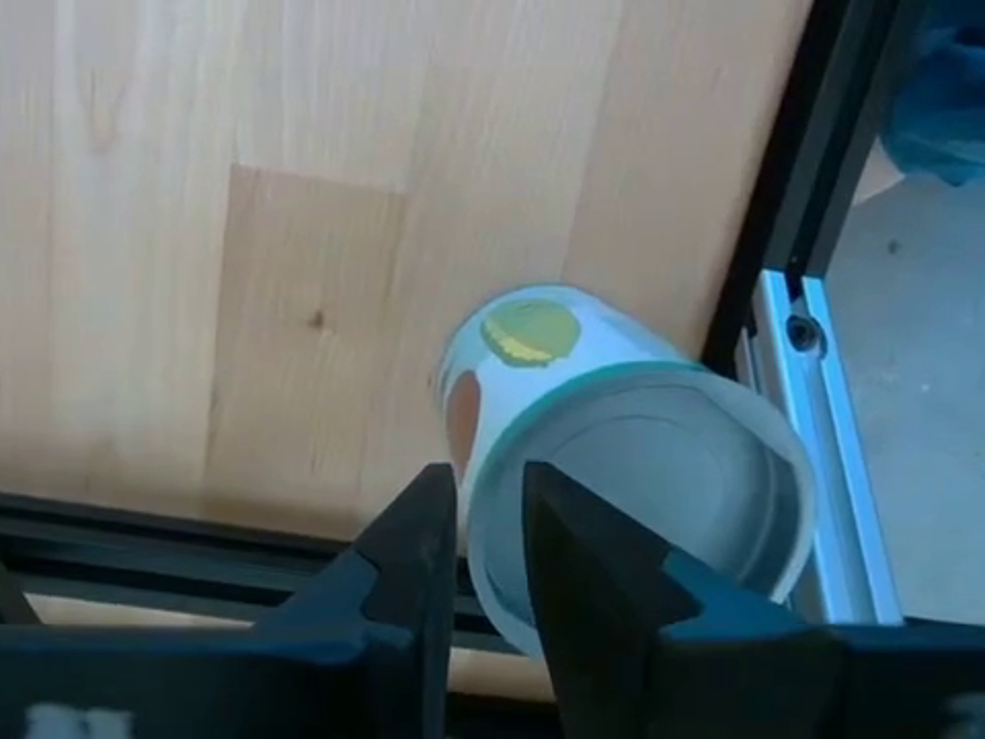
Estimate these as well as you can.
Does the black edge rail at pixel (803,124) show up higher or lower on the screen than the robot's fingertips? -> higher
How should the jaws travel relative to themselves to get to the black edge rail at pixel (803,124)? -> right by 9.9 cm; up by 5.9 cm; forward by 10.4 cm
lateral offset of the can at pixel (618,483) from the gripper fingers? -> right by 2.9 cm
